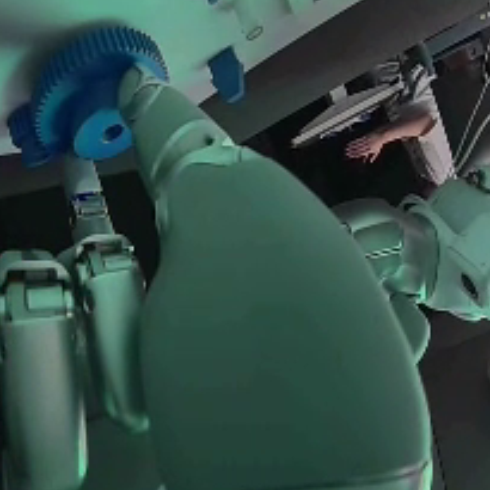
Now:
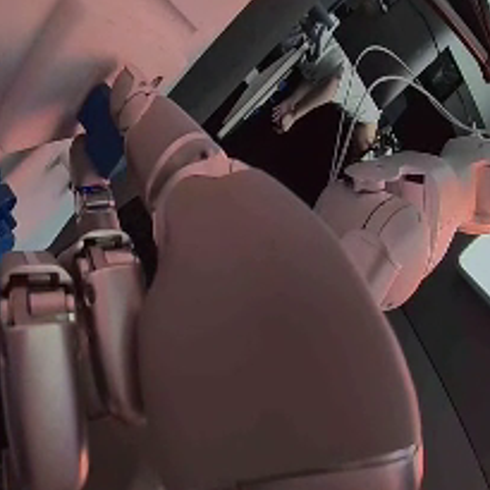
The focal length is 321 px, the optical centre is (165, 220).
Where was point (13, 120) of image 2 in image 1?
out of view
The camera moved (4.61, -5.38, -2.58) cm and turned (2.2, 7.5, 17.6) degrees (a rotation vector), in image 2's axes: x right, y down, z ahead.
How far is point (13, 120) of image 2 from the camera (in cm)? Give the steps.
In image 1: out of view, so can't triangulate
Estimated depth ≈ 9.6 cm
